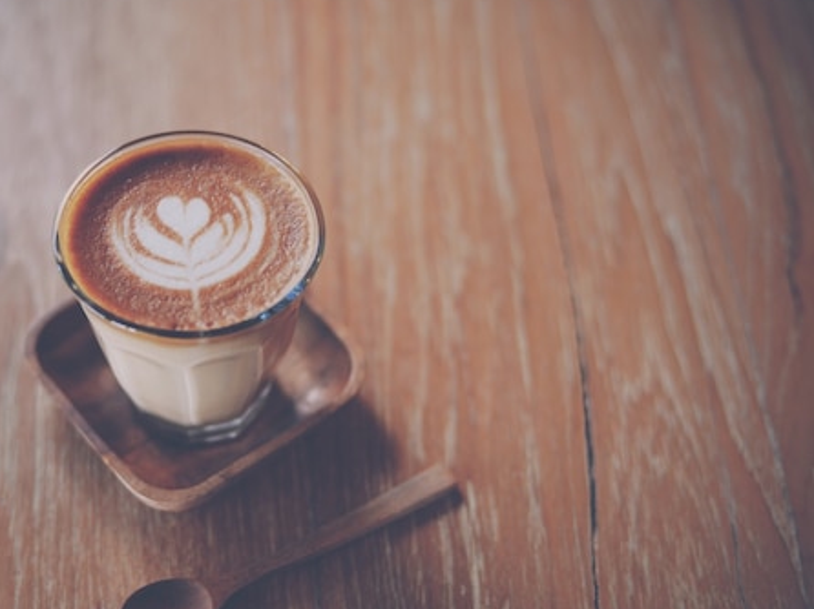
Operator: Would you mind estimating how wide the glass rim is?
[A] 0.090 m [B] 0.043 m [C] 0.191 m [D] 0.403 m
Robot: A
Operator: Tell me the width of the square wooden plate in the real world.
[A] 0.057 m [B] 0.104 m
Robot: B
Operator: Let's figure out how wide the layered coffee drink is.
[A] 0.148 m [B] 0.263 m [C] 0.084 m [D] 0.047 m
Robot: C
